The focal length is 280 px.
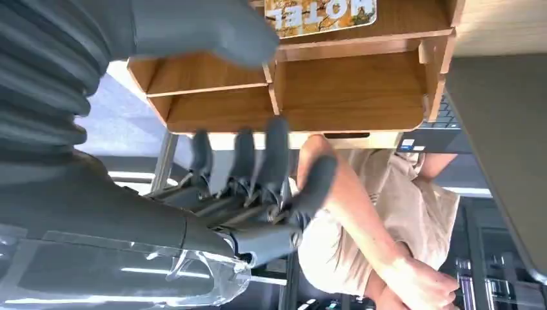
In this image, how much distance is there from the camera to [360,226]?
0.506 meters

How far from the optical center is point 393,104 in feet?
0.598

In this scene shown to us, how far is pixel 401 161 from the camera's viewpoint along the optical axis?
757 mm

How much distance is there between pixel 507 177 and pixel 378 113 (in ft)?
0.267

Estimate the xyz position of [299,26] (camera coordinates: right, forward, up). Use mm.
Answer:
(13, 139, 65)

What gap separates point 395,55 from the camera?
0.198 m

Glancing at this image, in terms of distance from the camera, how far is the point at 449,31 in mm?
138

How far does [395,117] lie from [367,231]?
1.220ft

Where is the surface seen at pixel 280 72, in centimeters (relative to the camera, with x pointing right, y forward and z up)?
(0.5, 20.3, 6.1)

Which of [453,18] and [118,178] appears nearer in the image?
[453,18]

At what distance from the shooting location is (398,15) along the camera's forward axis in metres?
0.150

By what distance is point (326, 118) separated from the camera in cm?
19.3

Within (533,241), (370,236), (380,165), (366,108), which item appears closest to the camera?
(533,241)

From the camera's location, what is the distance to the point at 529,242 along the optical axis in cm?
12.7

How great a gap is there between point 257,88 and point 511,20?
0.756 ft

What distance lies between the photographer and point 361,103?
0.189 m

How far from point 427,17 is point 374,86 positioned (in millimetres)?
55

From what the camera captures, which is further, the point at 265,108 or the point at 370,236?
the point at 370,236

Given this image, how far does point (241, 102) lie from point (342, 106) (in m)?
0.079

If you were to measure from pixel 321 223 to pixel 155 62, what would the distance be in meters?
0.461

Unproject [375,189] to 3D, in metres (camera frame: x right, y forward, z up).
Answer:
(0.259, 0.712, -0.083)

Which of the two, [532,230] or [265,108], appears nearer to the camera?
[532,230]

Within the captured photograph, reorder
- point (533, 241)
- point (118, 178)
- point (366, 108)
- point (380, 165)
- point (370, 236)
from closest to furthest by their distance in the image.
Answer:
point (533, 241)
point (366, 108)
point (370, 236)
point (380, 165)
point (118, 178)
